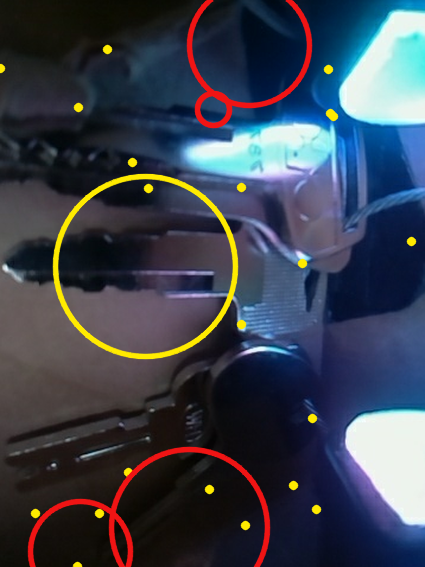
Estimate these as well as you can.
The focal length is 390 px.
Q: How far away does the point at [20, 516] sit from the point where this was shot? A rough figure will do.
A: 6 cm.
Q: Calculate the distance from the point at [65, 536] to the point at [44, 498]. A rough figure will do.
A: Straight line: 1 cm.
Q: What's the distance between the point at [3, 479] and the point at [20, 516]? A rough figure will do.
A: About 1 cm apart.
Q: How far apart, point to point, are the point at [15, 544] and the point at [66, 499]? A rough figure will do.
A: It comes to 1 cm.
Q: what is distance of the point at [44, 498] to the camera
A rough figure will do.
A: It's roughly 6 cm from the lens.
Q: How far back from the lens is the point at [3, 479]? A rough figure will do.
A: It's roughly 6 cm from the lens.
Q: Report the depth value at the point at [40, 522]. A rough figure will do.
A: Roughly 6 cm from the viewpoint.
